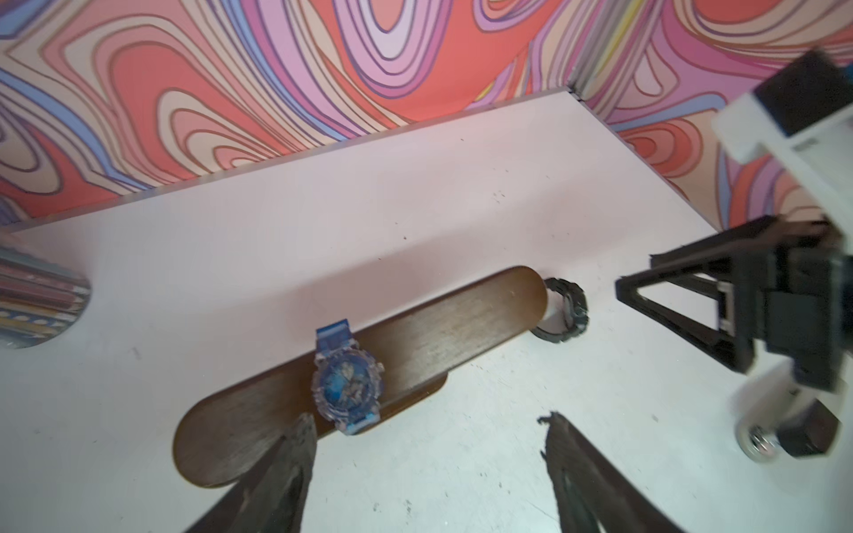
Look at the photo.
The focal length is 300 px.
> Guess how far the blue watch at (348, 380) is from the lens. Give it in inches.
Approx. 6.6 in
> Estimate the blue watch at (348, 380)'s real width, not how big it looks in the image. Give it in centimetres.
Approx. 3.7 cm
